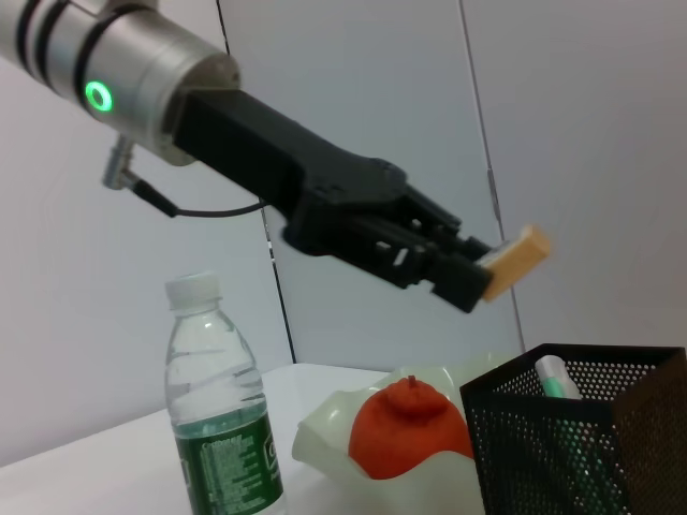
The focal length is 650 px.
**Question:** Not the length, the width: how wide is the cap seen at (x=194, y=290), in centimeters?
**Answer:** About 1.9 cm, judging by the image.

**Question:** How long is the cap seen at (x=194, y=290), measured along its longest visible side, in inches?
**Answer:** 1.2 in, roughly.

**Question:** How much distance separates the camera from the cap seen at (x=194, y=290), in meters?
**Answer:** Close to 0.399 m.

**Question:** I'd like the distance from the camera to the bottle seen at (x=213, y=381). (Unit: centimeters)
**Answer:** It's about 39.6 cm away.

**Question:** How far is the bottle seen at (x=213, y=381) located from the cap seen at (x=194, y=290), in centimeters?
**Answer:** About 5.7 cm apart.

